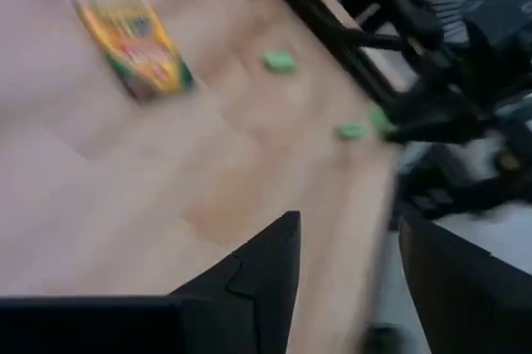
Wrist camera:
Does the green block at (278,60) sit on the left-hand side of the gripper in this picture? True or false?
True.
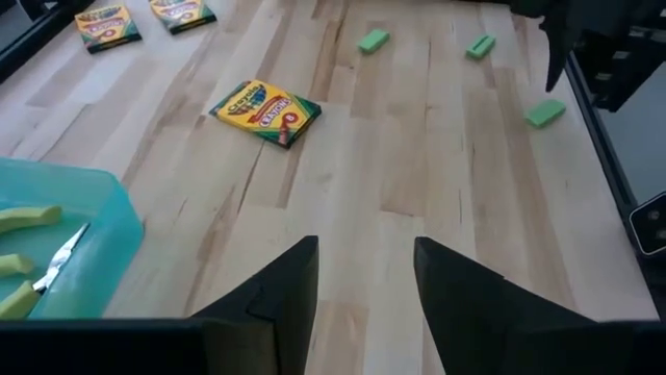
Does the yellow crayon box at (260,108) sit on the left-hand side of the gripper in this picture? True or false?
True.
